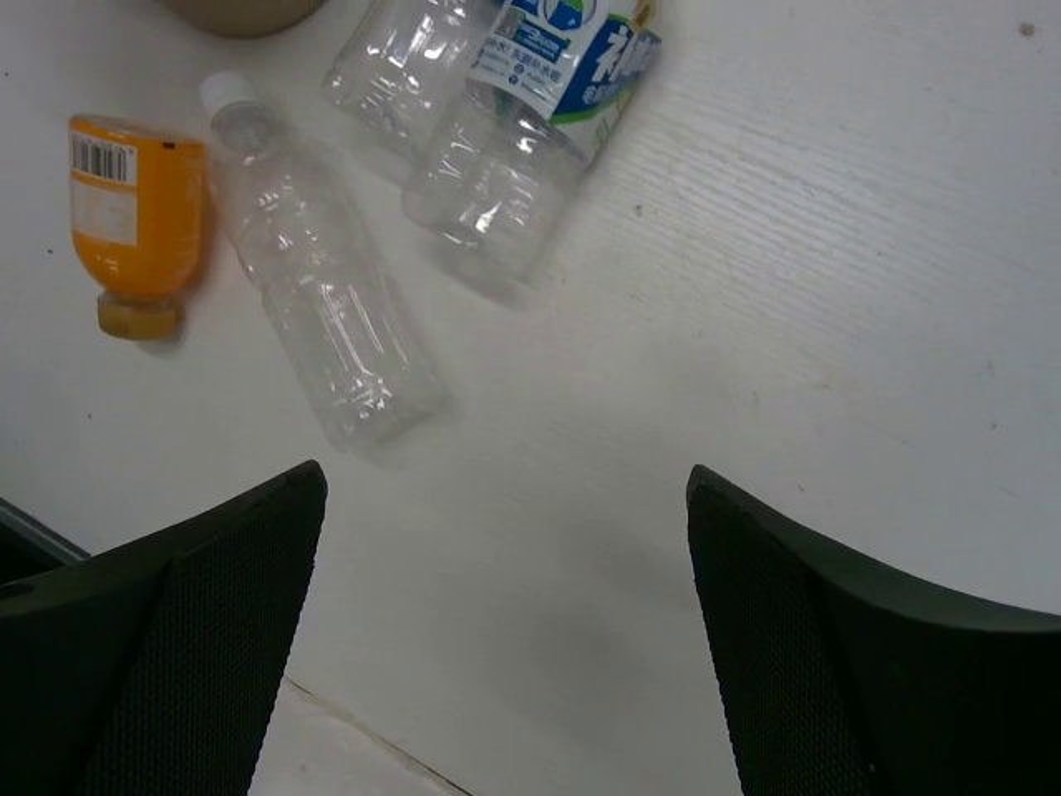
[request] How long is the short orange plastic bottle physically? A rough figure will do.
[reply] about 12 cm
